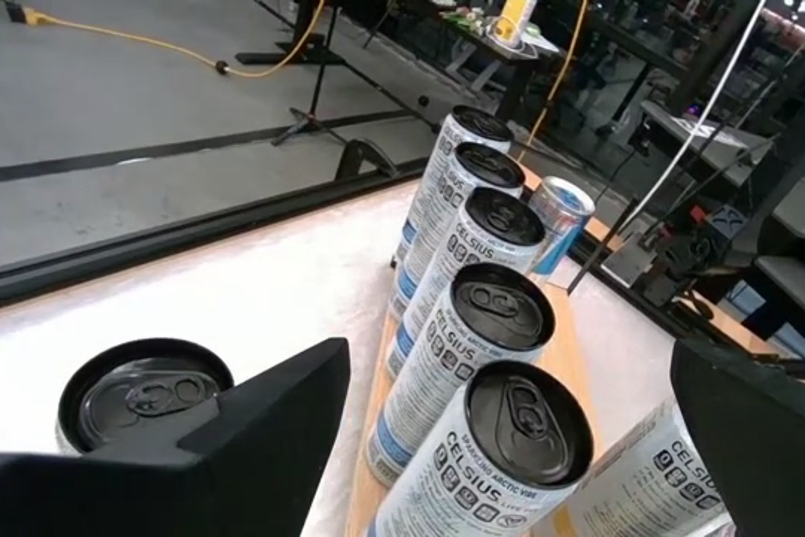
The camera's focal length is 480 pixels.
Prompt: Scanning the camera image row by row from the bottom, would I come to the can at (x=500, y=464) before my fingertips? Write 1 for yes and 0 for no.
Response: 1.

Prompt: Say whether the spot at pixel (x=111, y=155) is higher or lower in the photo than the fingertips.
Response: Higher.

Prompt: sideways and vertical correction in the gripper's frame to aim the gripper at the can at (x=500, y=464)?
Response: 3 mm to the right and 66 mm down.

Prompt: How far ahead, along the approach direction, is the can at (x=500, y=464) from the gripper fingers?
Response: Approx. 40 mm.

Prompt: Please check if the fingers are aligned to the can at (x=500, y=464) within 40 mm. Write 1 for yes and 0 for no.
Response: 0

